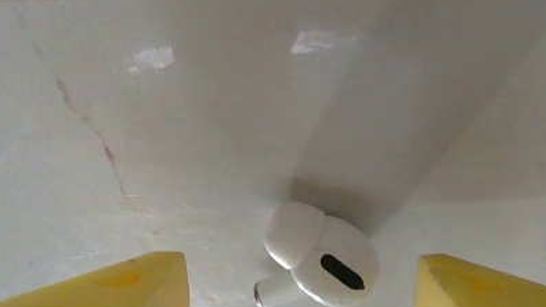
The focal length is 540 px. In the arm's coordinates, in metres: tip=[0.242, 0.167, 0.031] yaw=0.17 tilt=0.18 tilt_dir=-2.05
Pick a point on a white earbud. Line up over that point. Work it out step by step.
White earbud: at (318, 262)
Going straight down, the gripper lands at: (307, 237)
Gap right in the picture ≈ 0.002 m
Gap up in the picture ≈ -0.003 m
Picture right, in the arm's axes = (cos(yaw), sin(yaw)) = (cos(0.17), sin(0.17)) = (0.986, 0.169)
Picture up, in the arm's axes = (-sin(yaw), cos(yaw)) = (-0.169, 0.986)
Move = gap right × picture right + gap up × picture up = 0.002 × (0.986, 0.169) + (-0.003) × (-0.169, 0.986) = (0.002, -0.003) m
Goal = tip + move = (0.242, 0.167) + (0.002, -0.003) = (0.244, 0.164) m
Distance to move = √(0.002² + (-0.003)²) = 0.004 m
Lined up before moving (within 0.02 m)? 0.004 < 0.02, so yes
